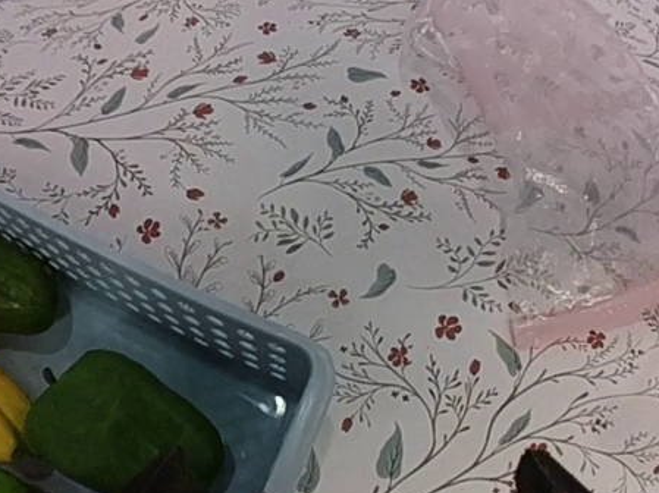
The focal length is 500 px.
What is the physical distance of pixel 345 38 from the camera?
0.40 metres

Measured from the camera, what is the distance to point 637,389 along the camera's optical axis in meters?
0.28

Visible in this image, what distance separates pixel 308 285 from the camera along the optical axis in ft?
0.99

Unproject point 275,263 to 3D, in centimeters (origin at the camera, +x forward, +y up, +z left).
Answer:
(30.5, -1.0, 3.3)

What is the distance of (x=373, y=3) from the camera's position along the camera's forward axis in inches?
17.02

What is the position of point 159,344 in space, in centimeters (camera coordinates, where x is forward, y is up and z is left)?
(27.4, -5.6, 9.8)

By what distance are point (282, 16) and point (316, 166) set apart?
170 mm

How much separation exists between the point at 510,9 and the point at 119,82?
38.1cm

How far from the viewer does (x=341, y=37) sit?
0.41m

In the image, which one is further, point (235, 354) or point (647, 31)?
point (647, 31)

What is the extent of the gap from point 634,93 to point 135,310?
1.540ft

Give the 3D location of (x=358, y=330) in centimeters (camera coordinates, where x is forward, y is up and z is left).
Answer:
(29.0, -4.9, -1.7)

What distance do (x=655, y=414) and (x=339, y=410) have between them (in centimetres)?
21.0

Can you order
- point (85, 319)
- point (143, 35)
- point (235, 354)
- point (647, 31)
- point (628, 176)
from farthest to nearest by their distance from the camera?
point (647, 31), point (143, 35), point (628, 176), point (85, 319), point (235, 354)

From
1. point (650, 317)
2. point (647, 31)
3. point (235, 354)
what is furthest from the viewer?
point (647, 31)

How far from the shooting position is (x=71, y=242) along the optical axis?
216mm

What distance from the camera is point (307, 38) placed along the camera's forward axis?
40.1 cm

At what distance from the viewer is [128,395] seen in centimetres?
20.5

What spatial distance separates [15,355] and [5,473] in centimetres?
8.7

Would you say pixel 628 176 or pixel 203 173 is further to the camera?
pixel 628 176

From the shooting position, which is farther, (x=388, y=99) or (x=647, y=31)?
(x=647, y=31)

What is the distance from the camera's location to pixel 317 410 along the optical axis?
18.7 cm

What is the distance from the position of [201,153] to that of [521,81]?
27.6 centimetres
